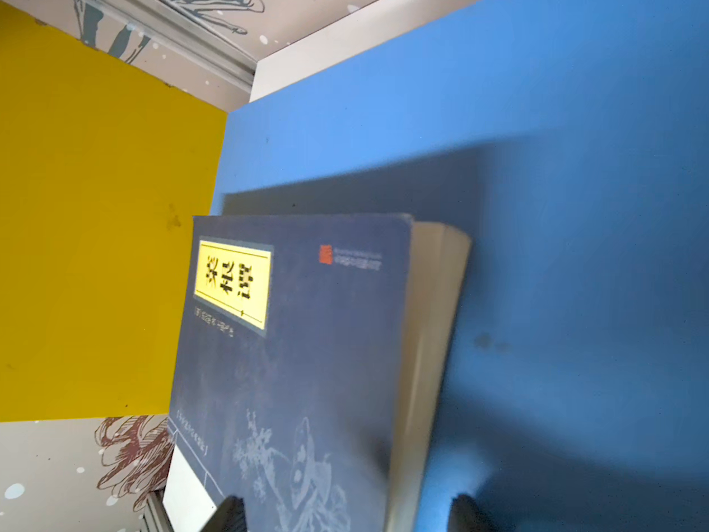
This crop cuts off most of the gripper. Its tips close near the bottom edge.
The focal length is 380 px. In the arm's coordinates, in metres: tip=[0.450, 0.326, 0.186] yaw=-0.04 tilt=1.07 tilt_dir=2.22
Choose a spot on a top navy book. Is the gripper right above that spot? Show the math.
Top navy book: pixel (285, 390)
Spot straight below the gripper: (389, 504)
Offset right in the image ~ -0.048 m
Offset up in the image ~ 0.031 m
Image right, in the arm's axes = (cos(yaw), sin(yaw)) = (cos(-0.04), sin(-0.04)) = (0.999, -0.040)
Image up, in the arm's axes = (-sin(yaw), cos(yaw)) = (0.040, 0.999)
Move = offset right * image right + offset up * image up = -0.048 * (0.999, -0.040) + 0.031 * (0.040, 0.999) = (-0.047, 0.033) m
Goal = tip + move = (0.450, 0.326) + (-0.047, 0.033) = (0.403, 0.359) m
Distance to move = sqrt((-0.047)**2 + 0.033**2) = 0.057 m
Lined up (within 0.02 m)? 0.057 >= 0.02, so no
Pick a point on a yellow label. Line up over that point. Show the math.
Yellow label: pixel (233, 268)
Spot straight below the gripper: (389, 504)
Offset right in the image ~ -0.093 m
Offset up in the image ~ 0.089 m
Image right, in the arm's axes = (cos(yaw), sin(yaw)) = (cos(-0.04), sin(-0.04)) = (0.999, -0.040)
Image up, in the arm's axes = (-sin(yaw), cos(yaw)) = (0.040, 0.999)
Move = offset right * image right + offset up * image up = -0.093 * (0.999, -0.040) + 0.089 * (0.040, 0.999) = (-0.089, 0.093) m
Goal = tip + move = (0.450, 0.326) + (-0.089, 0.093) = (0.361, 0.419) m
Distance to move = sqrt((-0.089)**2 + 0.093**2) = 0.129 m
Lined up before moving (within 0.02 m)? 0.129 >= 0.02, so no
